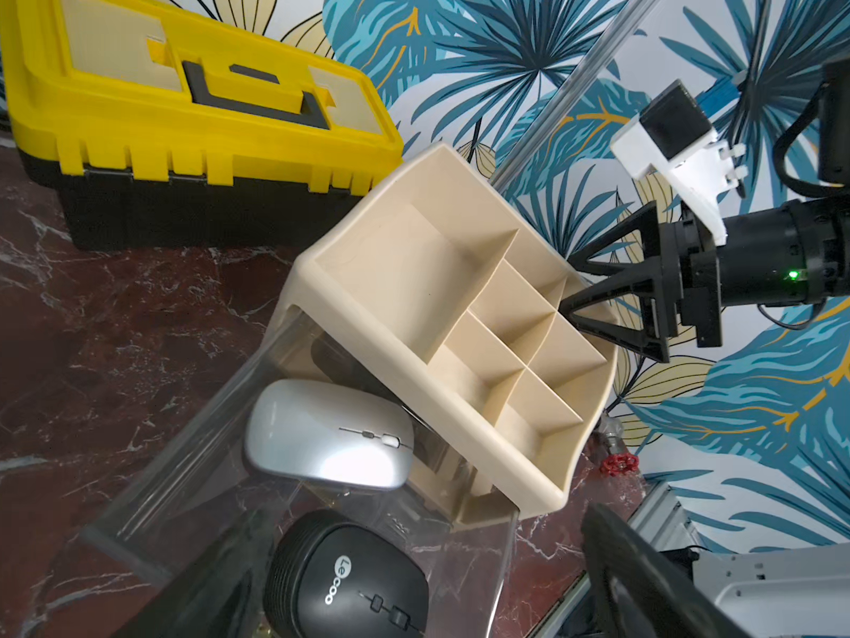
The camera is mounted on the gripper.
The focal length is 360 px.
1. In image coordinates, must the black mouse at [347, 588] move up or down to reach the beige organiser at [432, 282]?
up
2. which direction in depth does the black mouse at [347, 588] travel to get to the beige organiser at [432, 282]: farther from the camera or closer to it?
farther
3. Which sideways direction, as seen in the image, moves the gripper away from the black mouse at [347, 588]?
right
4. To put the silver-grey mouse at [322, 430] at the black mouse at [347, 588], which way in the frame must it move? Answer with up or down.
down
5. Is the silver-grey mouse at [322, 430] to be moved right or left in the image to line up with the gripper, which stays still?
right
